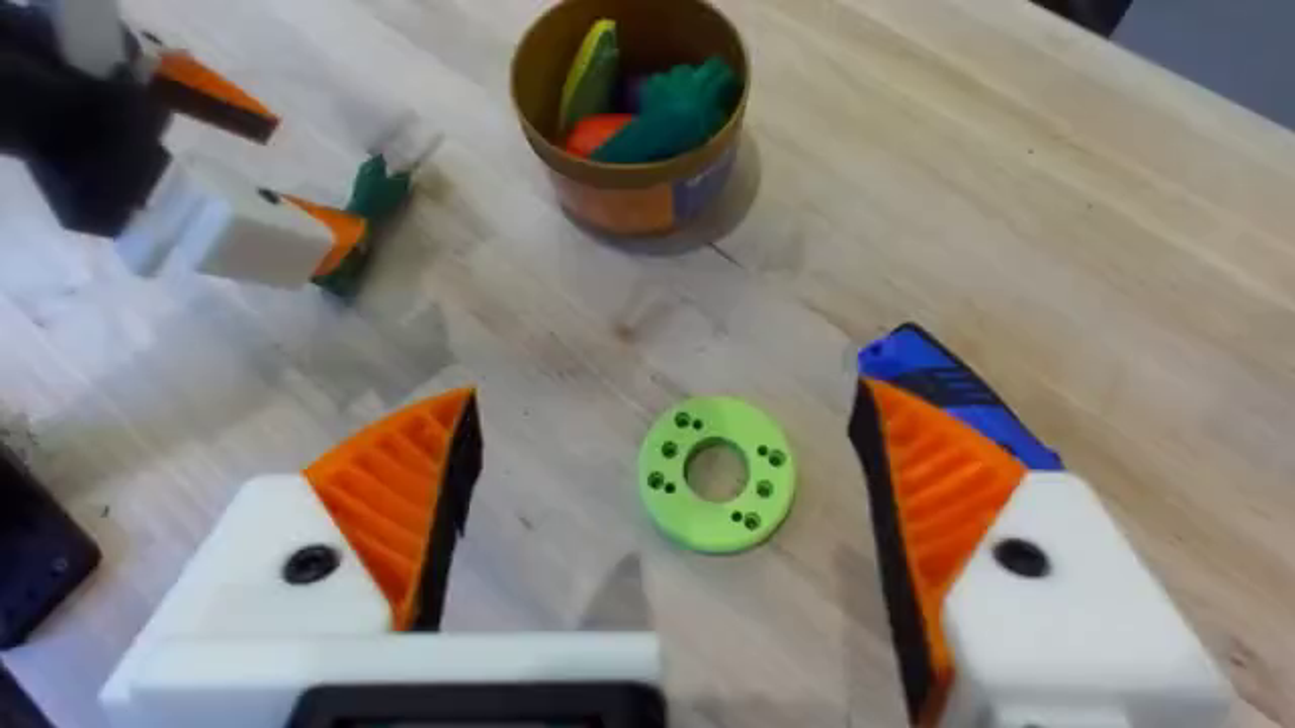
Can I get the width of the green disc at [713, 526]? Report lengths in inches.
About 3.5 inches.
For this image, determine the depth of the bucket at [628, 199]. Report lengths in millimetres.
About 435 millimetres.
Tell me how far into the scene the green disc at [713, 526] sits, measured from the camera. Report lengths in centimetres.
About 40.9 centimetres.
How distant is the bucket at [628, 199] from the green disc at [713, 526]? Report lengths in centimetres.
About 19.5 centimetres.
